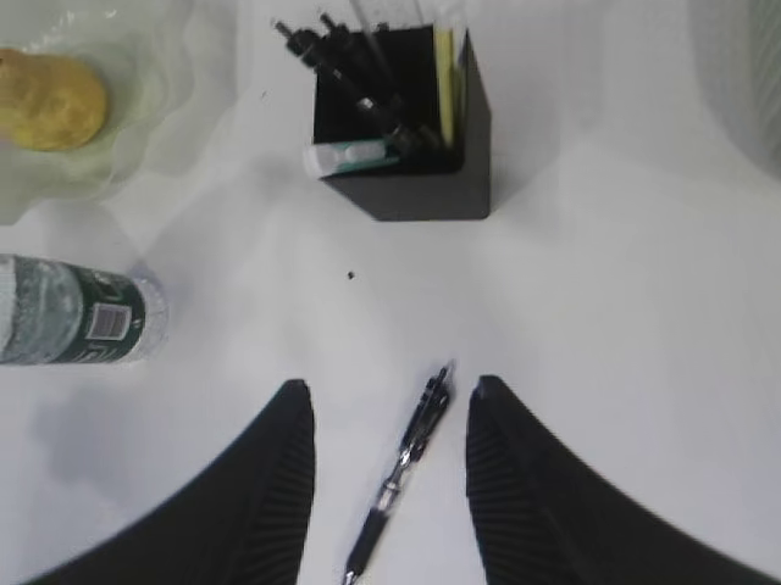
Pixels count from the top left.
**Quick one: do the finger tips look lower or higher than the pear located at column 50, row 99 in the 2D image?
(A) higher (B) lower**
(B) lower

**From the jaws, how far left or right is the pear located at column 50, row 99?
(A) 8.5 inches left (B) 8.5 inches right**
(A) 8.5 inches left

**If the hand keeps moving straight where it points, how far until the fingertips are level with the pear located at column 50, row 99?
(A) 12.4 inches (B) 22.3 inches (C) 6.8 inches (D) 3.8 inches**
(A) 12.4 inches

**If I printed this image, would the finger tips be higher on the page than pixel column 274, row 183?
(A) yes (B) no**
(B) no

